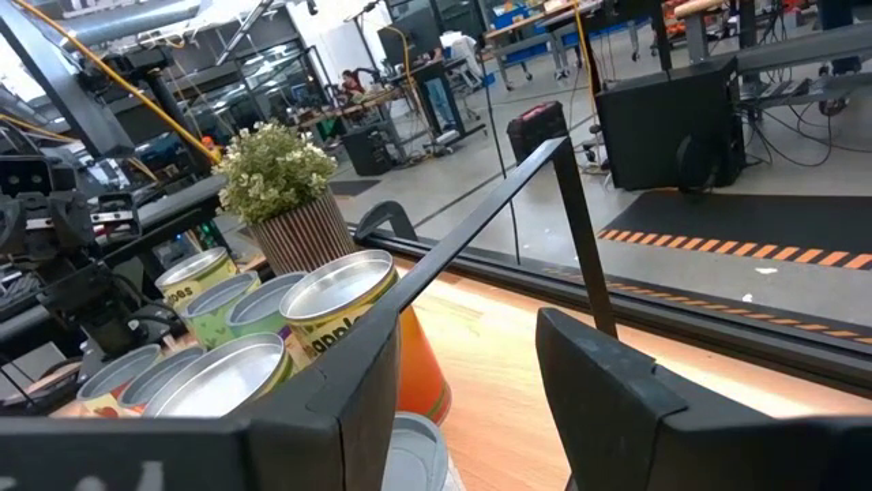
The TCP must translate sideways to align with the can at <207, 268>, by 22 cm left.
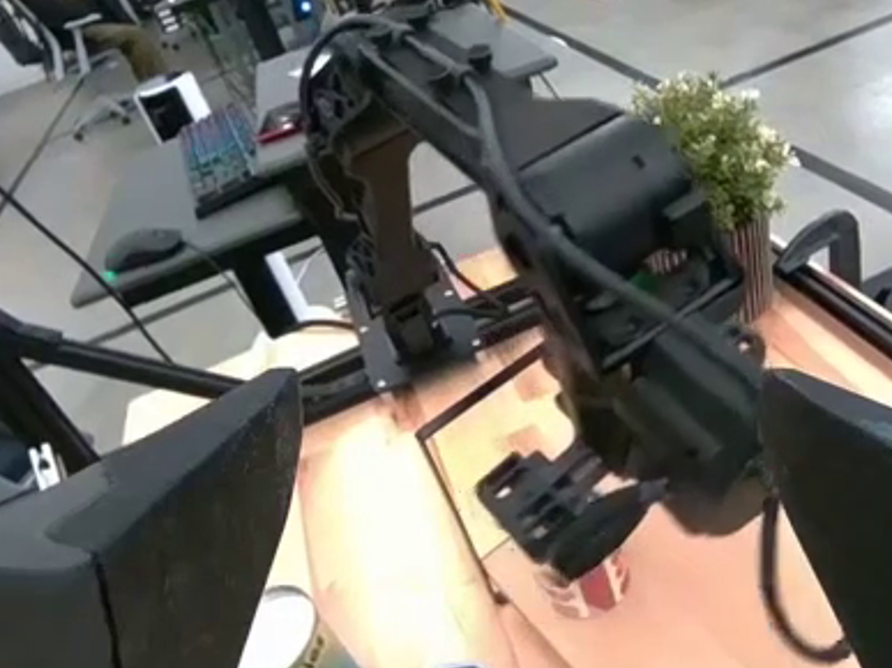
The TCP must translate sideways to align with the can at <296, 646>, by 12 cm left.
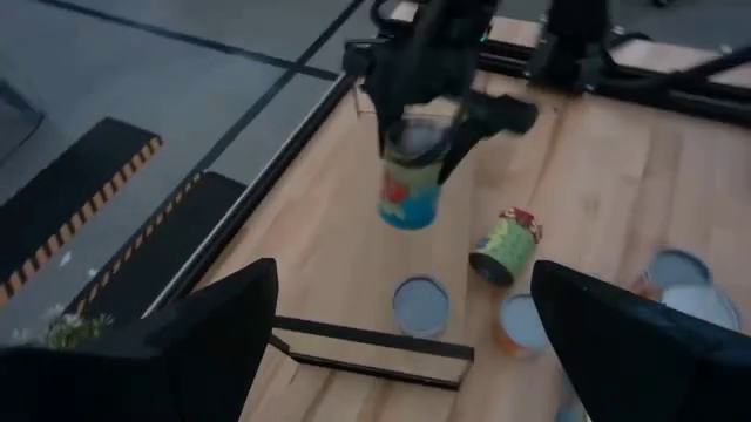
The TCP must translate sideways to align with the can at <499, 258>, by 14 cm right.
